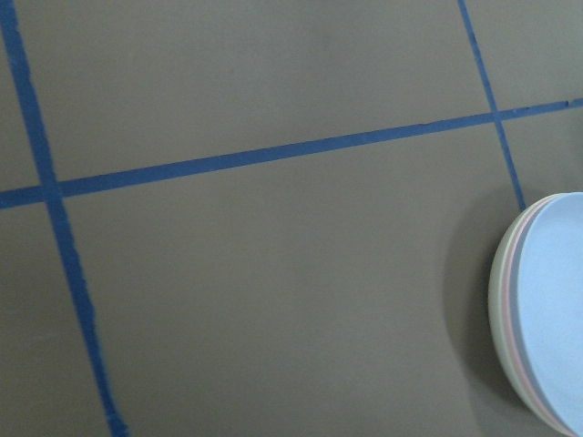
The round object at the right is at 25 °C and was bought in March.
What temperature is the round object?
25 °C
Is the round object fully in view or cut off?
Cut off by the photo's edge
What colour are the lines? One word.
Blue
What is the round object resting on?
A flat, plain brownish-grey surface
Which is further into the scene, the surface at (286, 309) or the surface at (494, 384)?
surface at (494, 384)
